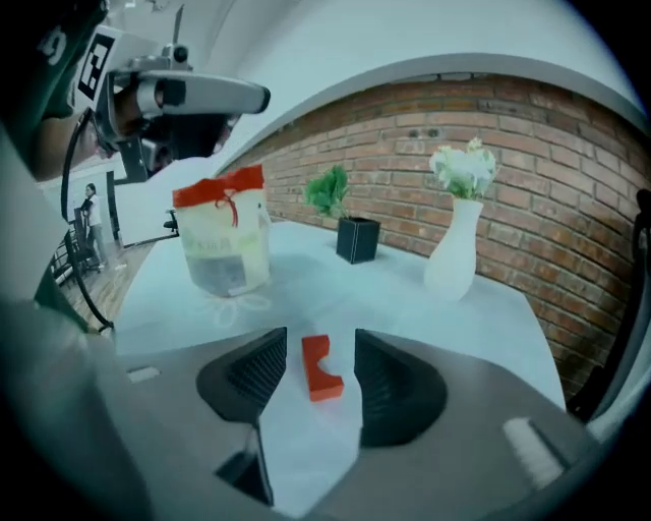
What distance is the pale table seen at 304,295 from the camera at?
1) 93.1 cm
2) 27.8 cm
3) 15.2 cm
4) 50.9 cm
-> 2
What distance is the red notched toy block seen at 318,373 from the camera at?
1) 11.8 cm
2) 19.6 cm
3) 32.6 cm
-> 1
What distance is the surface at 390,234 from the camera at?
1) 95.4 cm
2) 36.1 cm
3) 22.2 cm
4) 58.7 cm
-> 4
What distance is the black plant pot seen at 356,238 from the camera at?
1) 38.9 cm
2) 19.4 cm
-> 1
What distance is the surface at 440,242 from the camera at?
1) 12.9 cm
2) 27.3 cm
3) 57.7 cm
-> 2
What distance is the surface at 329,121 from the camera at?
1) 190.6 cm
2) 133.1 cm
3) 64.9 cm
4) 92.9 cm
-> 3
